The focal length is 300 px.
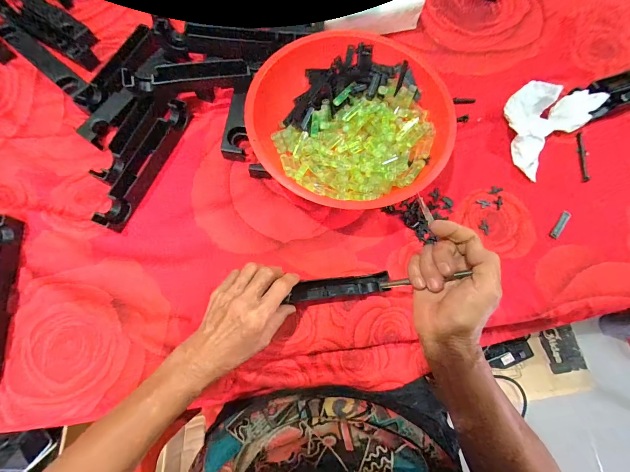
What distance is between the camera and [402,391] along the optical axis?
1.279 feet

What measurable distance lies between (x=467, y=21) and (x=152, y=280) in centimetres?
63.5

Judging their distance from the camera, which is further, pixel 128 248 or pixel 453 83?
pixel 453 83

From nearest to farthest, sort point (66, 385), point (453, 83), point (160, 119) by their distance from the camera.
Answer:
point (66, 385), point (160, 119), point (453, 83)

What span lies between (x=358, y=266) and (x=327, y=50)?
295 mm

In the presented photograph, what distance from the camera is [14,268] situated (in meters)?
0.366

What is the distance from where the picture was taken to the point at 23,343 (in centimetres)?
34.8

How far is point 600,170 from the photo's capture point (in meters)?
0.444

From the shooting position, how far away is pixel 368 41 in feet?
1.329

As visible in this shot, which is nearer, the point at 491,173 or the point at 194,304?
the point at 194,304

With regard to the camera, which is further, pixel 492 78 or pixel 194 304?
pixel 492 78

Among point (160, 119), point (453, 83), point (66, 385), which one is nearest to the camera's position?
point (66, 385)

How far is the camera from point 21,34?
453 millimetres

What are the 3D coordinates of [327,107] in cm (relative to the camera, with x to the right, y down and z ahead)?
(1.7, -17.6, 41.2)

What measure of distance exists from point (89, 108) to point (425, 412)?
60.1 cm

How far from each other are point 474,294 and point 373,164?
0.198 metres

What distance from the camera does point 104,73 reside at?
16.90 inches

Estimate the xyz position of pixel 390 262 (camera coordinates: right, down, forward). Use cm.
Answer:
(9.9, 3.5, 39.4)

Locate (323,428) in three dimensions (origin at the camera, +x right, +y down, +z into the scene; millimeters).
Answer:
(8, 192, 299)

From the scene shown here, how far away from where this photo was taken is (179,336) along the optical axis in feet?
1.145

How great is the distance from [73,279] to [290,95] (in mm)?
363

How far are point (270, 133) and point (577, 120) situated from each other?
433 mm

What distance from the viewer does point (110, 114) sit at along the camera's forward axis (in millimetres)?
406
